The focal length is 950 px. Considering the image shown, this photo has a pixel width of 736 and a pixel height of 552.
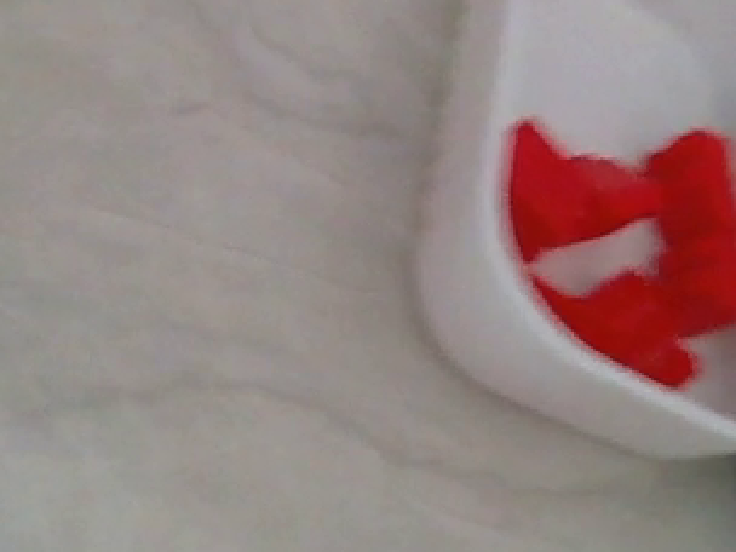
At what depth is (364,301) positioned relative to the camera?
13.09 inches

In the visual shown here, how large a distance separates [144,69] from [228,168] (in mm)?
45

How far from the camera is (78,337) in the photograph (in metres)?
0.279

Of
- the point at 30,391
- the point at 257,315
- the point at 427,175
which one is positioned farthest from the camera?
the point at 427,175

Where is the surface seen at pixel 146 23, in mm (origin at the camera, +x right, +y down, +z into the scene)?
(-78, -90, 327)

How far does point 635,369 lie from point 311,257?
125 millimetres

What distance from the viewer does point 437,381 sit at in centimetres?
33.5

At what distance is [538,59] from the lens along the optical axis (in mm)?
417

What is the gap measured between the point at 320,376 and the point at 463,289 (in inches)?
2.17

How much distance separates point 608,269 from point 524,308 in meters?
0.124

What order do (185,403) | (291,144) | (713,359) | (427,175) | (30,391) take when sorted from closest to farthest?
(30,391) → (185,403) → (291,144) → (427,175) → (713,359)

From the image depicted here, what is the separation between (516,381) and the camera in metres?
0.315

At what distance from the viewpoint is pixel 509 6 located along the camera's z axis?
32.5 centimetres

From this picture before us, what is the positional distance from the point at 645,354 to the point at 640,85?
0.486 ft

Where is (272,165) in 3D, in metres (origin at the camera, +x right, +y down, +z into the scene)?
(-0.034, -0.039, 0.333)

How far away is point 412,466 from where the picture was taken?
32.0 cm

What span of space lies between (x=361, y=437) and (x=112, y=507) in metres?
0.084

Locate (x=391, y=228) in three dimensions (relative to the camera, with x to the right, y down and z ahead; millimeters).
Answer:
(8, -18, 348)

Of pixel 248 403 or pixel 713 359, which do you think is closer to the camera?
pixel 248 403

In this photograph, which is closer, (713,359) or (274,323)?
(274,323)

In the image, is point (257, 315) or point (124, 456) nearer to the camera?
point (124, 456)

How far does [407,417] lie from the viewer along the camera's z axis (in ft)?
1.066

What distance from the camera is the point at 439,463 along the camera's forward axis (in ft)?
1.065
